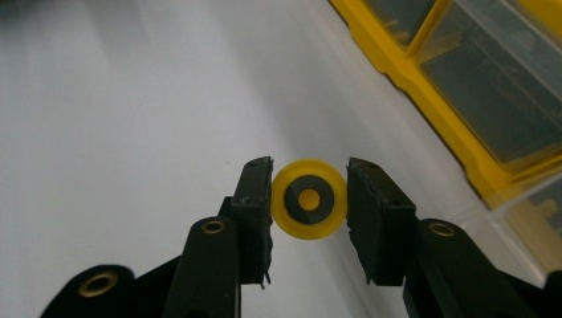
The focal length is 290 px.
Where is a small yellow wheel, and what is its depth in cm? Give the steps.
Pixel: (309, 192)
Edge pixels: (308, 159), (308, 239)
Apparent span = 239 - 159 = 80 px
Physical span ≈ 2.4 cm
Depth = focal length * physical span / apparent span = 290 * 2.4 / 80 = 8.7 cm
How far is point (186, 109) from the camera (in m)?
0.242
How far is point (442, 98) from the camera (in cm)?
22.7
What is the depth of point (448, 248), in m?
0.060
